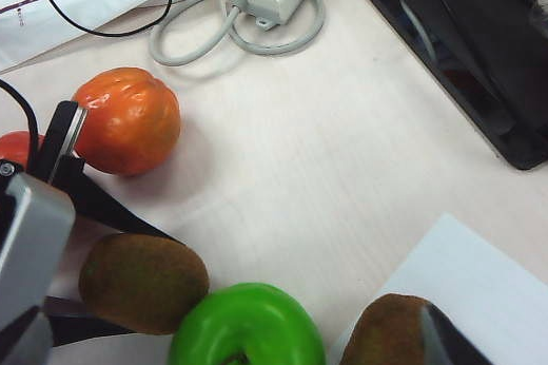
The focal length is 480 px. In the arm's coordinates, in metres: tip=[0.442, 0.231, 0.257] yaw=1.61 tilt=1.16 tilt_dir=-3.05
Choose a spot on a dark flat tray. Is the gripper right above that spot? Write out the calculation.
Dark flat tray: at (483, 42)
Spot straight below the gripper: below the picture
Error right in the picture ≈ 0.145 m
Error up in the picture ≈ 0.250 m
Picture right, in the arm's axes = (cos(yaw), sin(yaw)) = (cos(1.61), sin(1.61)) = (-0.039, 0.999)
Picture up, in the arm's axes = (-sin(yaw), cos(yaw)) = (-0.999, -0.039)
Move = error right × picture right + error up × picture up = 0.145 × (-0.039, 0.999) + 0.250 × (-0.999, -0.039) = (-0.255, 0.135) m
New position = tip + move = (0.442, 0.231) + (-0.255, 0.135) = (0.187, 0.366) m
Distance to move = √((-0.255)² + 0.135²) = 0.289 m
Lined up (within 0.02 m)? 0.289 ≥ 0.02, so no
